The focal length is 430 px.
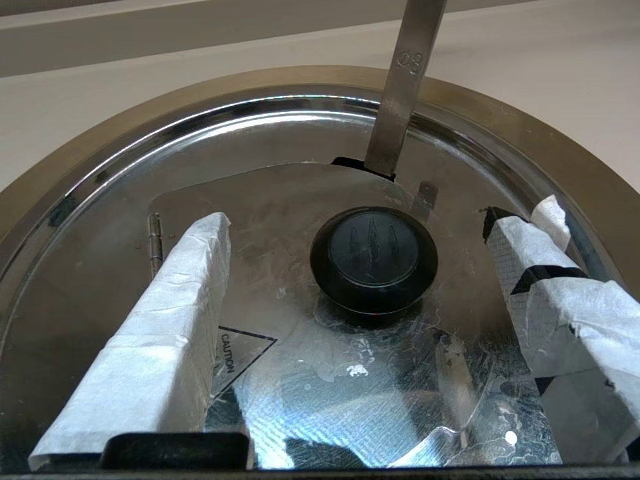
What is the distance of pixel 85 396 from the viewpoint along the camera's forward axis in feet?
0.22

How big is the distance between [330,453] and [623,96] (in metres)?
0.23

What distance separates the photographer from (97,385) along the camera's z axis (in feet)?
0.23

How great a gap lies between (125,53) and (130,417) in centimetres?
24.9

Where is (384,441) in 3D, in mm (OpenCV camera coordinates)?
(18, 55, 116)

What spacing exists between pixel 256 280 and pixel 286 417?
0.153 feet

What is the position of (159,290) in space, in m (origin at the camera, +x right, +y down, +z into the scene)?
(-0.033, 0.010, 0.089)

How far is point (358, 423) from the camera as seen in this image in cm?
11.7

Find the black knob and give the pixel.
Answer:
(373, 259)

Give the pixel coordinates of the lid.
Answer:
[298, 193]

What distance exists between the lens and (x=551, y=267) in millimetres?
93

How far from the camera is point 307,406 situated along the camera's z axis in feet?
0.39

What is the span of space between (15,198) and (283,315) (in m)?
0.13

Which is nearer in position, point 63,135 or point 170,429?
point 170,429

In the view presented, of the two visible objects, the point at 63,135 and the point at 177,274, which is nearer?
the point at 177,274

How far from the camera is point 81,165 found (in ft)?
0.63

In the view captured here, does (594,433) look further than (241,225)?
No

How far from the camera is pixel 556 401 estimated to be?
82 mm

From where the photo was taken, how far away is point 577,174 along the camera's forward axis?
7.25 inches
